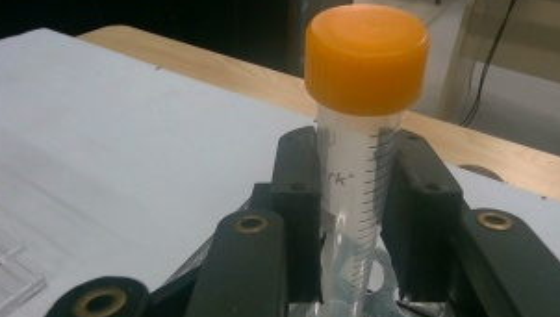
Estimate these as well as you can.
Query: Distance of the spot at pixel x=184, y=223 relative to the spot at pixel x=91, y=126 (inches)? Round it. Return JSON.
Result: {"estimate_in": 6}
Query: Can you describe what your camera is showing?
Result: A clear tube with an orange cap and black graduation marks stands upright between the dark gripper fingers, with a white surface and a light wood edge behind it.
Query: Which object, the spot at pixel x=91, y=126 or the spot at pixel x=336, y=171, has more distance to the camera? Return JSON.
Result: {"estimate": "spot at pixel x=91, y=126"}
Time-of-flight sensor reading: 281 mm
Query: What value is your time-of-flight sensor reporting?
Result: My time-of-flight sensor reads 281 mm.
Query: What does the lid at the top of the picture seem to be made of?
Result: Plastic
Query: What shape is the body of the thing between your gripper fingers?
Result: A long, narrow cylinder
